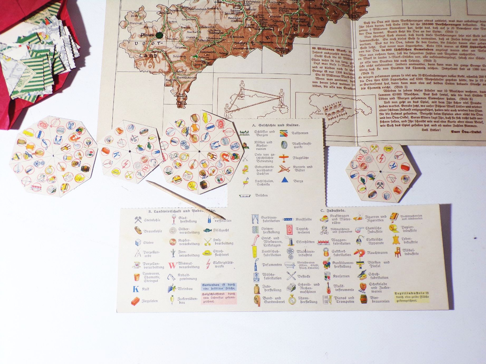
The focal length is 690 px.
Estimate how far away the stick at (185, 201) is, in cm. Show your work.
Opposite edges: (146, 180), (224, 220)
Real span ≈ 6.4 cm
Apparent span = √((224 - 146)² + (220 - 180)²) = 88 px
Distance from the camera = focal length × real span / apparent span = 690 × 6.4 / 88 = 50.2 cm
